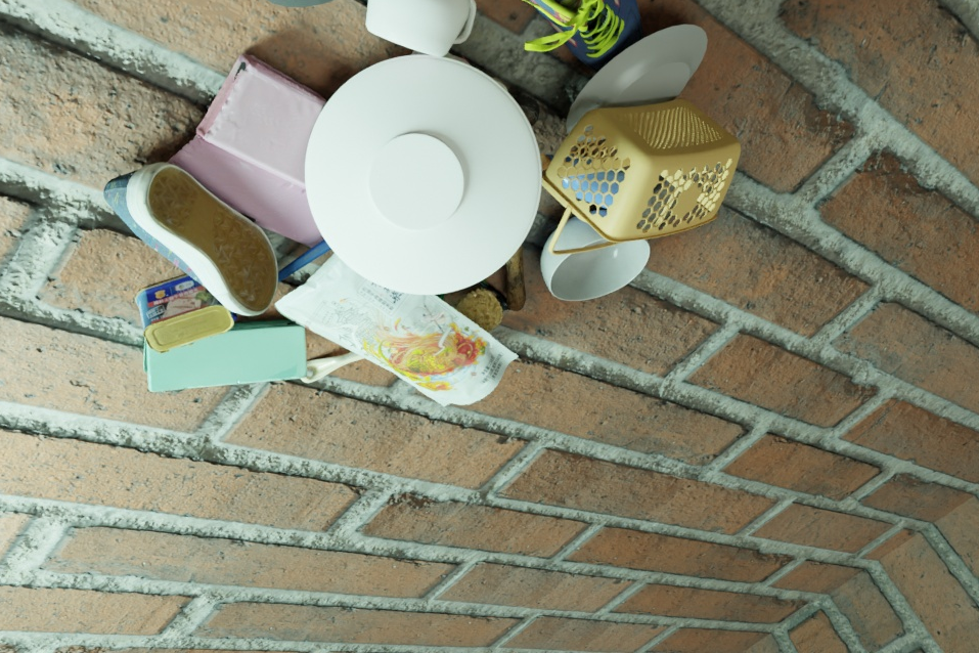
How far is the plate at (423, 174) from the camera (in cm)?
88.3
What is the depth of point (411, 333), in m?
1.160
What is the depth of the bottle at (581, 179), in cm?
108.3
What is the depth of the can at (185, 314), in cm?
103.7
